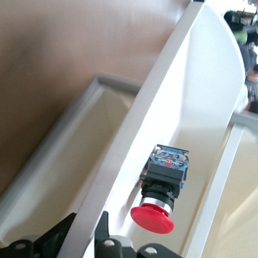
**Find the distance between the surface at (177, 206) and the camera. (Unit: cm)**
31.5

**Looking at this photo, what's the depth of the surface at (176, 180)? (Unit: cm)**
21.6

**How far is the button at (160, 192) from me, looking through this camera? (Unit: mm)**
215

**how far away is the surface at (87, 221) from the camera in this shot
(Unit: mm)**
121

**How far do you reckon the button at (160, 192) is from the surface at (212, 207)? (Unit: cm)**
8.8

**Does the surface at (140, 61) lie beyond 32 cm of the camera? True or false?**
true

